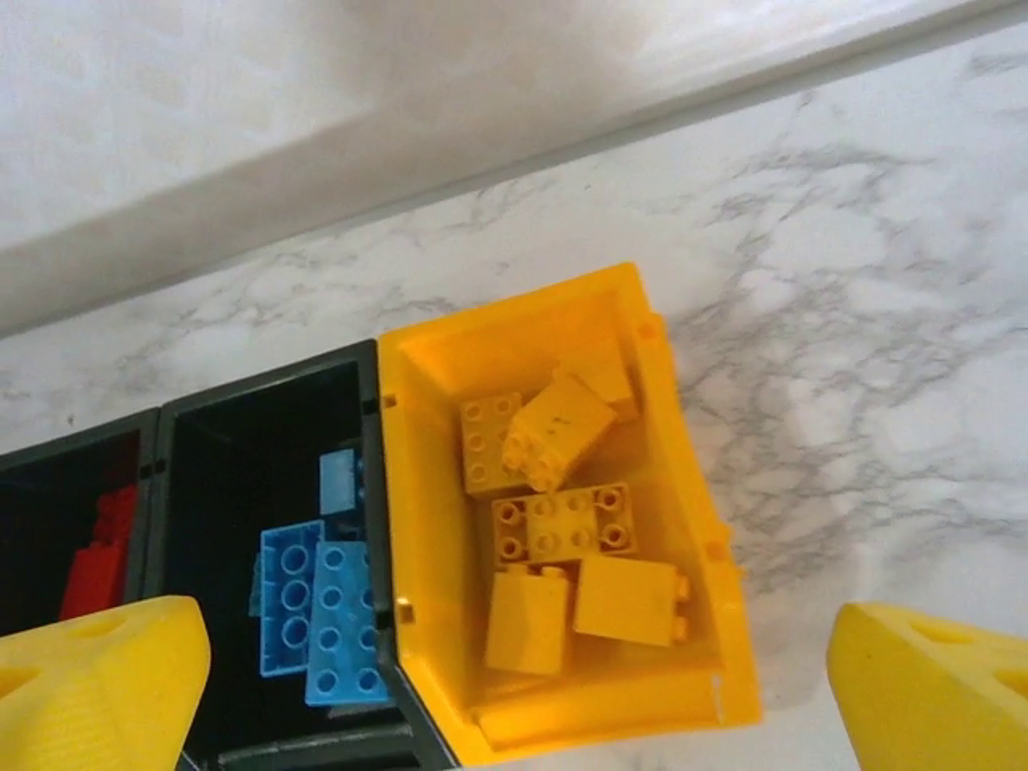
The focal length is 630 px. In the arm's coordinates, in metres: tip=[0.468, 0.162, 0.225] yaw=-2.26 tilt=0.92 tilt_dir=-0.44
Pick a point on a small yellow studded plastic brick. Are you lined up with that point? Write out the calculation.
Small yellow studded plastic brick: at (630, 601)
Spot straight below the gripper: (652, 672)
Gap right in the picture: about -0.008 m
Gap up in the picture: about 0.027 m
Picture right, in the arm's axes = (cos(yaw), sin(yaw)) = (cos(-2.26), sin(-2.26)) = (-0.636, -0.772)
Picture up, in the arm's axes = (-sin(yaw), cos(yaw)) = (0.772, -0.636)
Move = gap right * picture right + gap up * picture up = -0.008 * (-0.636, -0.772) + 0.027 * (0.772, -0.636) = (0.026, -0.011) m
Goal = tip + move = (0.468, 0.162) + (0.026, -0.011) = (0.494, 0.151) m
Length of the move = sqrt(0.026^2 + (-0.011)^2) = 0.028 m
Lined up (within 0.02 m)? 0.028 >= 0.02, so no
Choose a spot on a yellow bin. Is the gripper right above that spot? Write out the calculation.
Yellow bin: at (619, 689)
Spot straight below the gripper: (652, 672)
Gap right in the picture: about -0.013 m
Gap up in the picture: about -0.006 m
Picture right, in the arm's axes = (cos(yaw), sin(yaw)) = (cos(-2.26), sin(-2.26)) = (-0.636, -0.772)
Picture up, in the arm's axes = (-sin(yaw), cos(yaw)) = (0.772, -0.636)
Move = gap right * picture right + gap up * picture up = -0.013 * (-0.636, -0.772) + (-0.006) * (0.772, -0.636) = (0.004, 0.014) m
Goal = tip + move = (0.468, 0.162) + (0.004, 0.014) = (0.472, 0.176) m
Length of the move = sqrt(0.004^2 + 0.014^2) = 0.015 m
Lined up (within 0.02 m)? 0.015 < 0.02, so yes
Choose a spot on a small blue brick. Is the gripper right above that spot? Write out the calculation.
Small blue brick: at (286, 546)
Spot straight below the gripper: (652, 672)
Gap right in the picture: about -0.165 m
Gap up in the picture: about 0.054 m
Picture right, in the arm's axes = (cos(yaw), sin(yaw)) = (cos(-2.26), sin(-2.26)) = (-0.636, -0.772)
Picture up, in the arm's axes = (-sin(yaw), cos(yaw)) = (0.772, -0.636)
Move = gap right * picture right + gap up * picture up = -0.165 * (-0.636, -0.772) + 0.054 * (0.772, -0.636) = (0.147, 0.093) m
Goal = tip + move = (0.468, 0.162) + (0.147, 0.093) = (0.615, 0.255) m
Length of the move = sqrt(0.147^2 + 0.093^2) = 0.174 m
Lined up (within 0.02 m)? 0.174 >= 0.02, so no
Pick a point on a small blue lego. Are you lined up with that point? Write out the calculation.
Small blue lego: at (341, 466)
Spot straight below the gripper: (652, 672)
Gap right in the picture: about -0.148 m
Gap up in the picture: about 0.096 m
Picture right, in the arm's axes = (cos(yaw), sin(yaw)) = (cos(-2.26), sin(-2.26)) = (-0.636, -0.772)
Picture up, in the arm's axes = (-sin(yaw), cos(yaw)) = (0.772, -0.636)
Move = gap right * picture right + gap up * picture up = -0.148 * (-0.636, -0.772) + 0.096 * (0.772, -0.636) = (0.168, 0.053) m
Goal = tip + move = (0.468, 0.162) + (0.168, 0.053) = (0.636, 0.215) m
Length of the move = sqrt(0.168^2 + 0.053^2) = 0.176 m
Lined up (within 0.02 m)? 0.176 >= 0.02, so no
